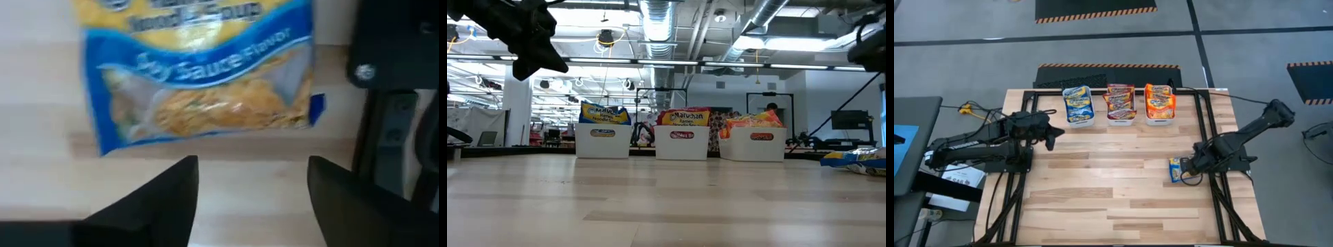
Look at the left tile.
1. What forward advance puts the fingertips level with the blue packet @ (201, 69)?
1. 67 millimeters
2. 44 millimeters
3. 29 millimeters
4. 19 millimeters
2. 44 millimeters
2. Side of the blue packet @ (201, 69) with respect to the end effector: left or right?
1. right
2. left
2. left
